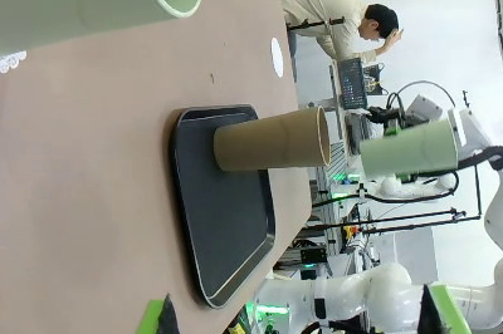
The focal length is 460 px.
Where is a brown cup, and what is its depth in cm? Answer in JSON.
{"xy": [289, 140], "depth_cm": 60.2}
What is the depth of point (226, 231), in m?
0.649
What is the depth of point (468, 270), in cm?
346.1
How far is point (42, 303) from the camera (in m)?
0.285
